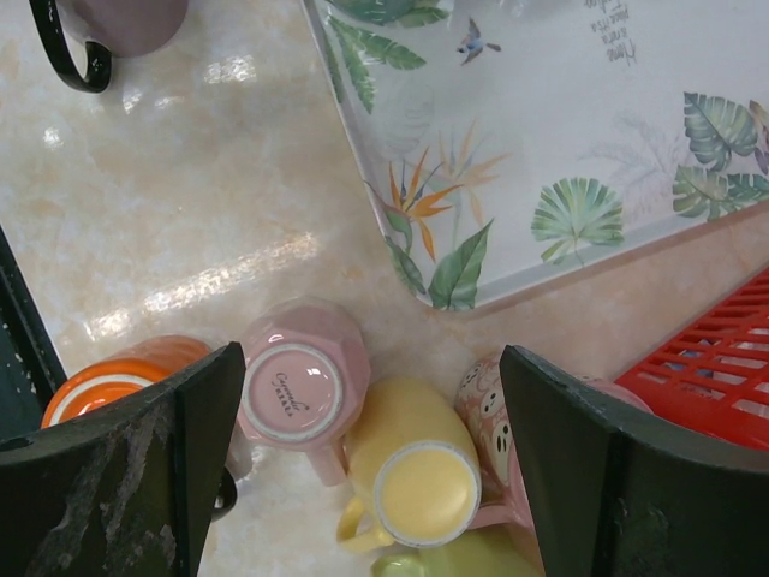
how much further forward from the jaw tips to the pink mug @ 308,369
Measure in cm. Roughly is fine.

About 4 centimetres

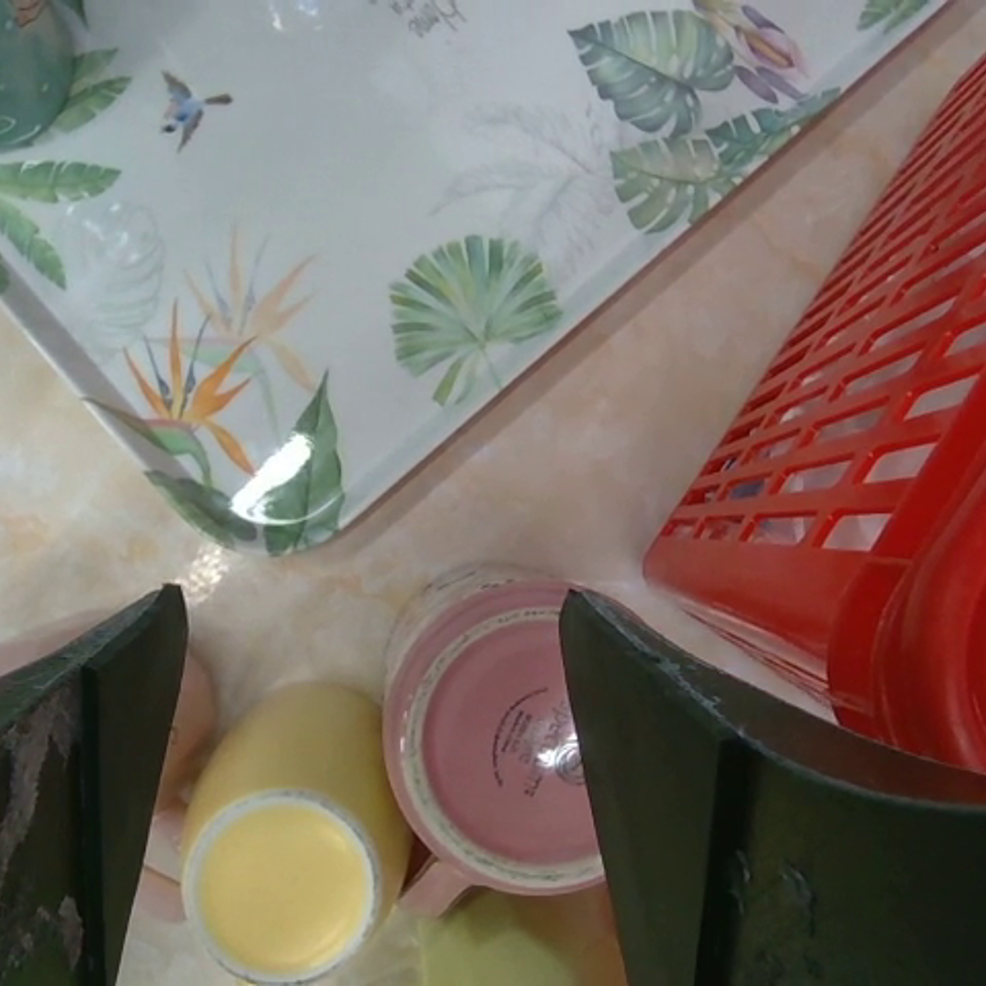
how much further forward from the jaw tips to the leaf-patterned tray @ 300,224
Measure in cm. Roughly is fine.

About 22 centimetres

